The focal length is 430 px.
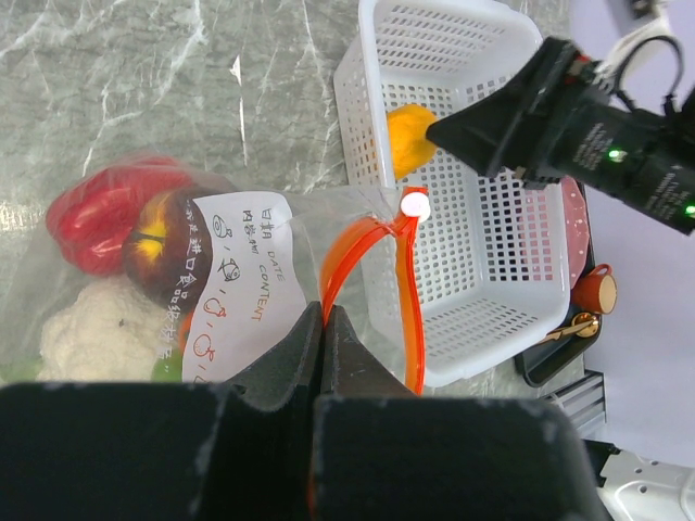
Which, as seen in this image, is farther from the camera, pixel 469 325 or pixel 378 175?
pixel 469 325

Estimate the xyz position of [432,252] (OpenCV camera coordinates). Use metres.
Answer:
(0.103, -0.013, 0.507)

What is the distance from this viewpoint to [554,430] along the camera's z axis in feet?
0.103

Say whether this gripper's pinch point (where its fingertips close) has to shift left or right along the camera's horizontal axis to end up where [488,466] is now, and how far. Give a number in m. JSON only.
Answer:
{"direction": "right", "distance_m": 0.016}

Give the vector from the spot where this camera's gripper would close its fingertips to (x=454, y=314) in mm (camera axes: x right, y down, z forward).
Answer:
(133, 42, 348)

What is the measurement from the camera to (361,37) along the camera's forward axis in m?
0.329

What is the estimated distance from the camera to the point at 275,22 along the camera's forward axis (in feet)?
1.310

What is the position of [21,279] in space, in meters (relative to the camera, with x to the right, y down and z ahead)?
(-0.223, 0.011, 0.289)

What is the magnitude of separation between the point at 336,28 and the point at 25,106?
0.292m

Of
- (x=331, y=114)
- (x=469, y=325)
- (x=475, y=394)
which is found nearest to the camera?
(x=331, y=114)

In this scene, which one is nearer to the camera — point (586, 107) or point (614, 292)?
point (586, 107)

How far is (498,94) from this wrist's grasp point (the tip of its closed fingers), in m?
0.248

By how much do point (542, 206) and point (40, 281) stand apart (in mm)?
494

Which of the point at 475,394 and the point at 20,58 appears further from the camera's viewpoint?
the point at 475,394

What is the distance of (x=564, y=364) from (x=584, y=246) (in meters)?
0.196

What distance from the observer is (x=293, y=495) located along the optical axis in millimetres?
68

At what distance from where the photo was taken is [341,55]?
0.442 m

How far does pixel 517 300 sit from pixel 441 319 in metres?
0.107

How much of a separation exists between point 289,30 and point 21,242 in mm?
294

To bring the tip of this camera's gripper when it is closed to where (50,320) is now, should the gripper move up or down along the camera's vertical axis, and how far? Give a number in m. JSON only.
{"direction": "down", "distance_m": 0.021}

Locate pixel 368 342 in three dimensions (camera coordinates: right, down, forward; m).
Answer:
(0.024, 0.085, 0.454)

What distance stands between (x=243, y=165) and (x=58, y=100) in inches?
5.62

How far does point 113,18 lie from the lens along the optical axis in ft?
1.055

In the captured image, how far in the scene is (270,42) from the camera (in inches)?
15.62

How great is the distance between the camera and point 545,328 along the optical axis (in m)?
0.472

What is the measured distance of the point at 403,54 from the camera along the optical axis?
0.442 metres

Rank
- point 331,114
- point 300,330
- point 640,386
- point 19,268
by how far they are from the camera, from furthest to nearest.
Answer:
point 640,386
point 331,114
point 19,268
point 300,330
